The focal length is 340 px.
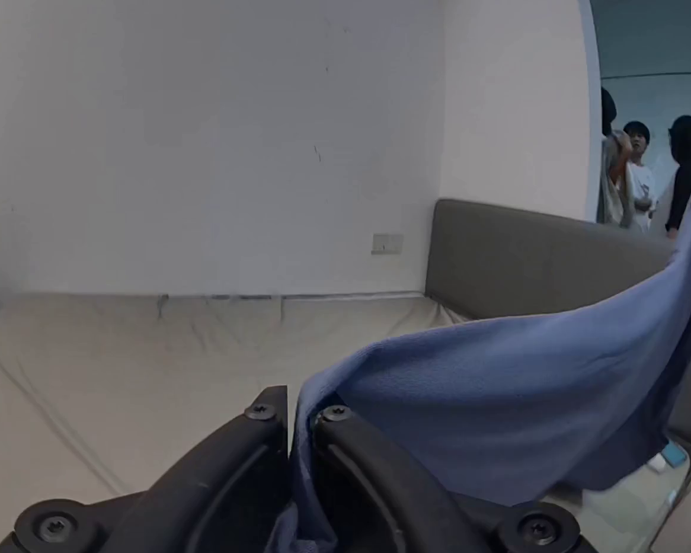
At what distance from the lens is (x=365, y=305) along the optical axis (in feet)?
4.946

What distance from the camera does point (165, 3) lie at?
0.926 meters

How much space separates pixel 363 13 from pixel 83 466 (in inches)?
74.45

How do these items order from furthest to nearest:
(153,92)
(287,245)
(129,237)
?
(287,245) → (129,237) → (153,92)

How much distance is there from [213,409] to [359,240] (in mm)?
1053

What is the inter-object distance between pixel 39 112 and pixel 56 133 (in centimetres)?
13.1

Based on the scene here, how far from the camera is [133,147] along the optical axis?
1075mm

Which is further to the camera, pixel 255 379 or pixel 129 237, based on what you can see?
pixel 129 237

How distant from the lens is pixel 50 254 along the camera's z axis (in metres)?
1.041

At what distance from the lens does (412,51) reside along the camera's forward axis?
1.401m

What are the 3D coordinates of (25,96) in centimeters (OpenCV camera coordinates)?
(-128.4, -71.3, 79.7)

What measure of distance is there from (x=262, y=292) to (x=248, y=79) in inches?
36.36

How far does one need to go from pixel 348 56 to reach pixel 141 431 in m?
1.574

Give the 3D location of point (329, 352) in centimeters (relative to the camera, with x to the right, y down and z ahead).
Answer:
(-4.9, 24.8, 107.7)

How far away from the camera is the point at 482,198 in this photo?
1.423 meters

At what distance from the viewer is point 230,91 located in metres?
1.163

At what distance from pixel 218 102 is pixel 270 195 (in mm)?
445

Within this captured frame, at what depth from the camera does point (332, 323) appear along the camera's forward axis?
1296mm

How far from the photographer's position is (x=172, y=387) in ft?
2.499

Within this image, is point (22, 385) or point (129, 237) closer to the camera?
point (22, 385)

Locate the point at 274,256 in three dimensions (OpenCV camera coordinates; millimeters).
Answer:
(-309, -86, 1440)

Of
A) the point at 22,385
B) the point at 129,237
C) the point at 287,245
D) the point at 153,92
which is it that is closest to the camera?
the point at 22,385

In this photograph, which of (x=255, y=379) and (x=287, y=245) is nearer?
(x=255, y=379)
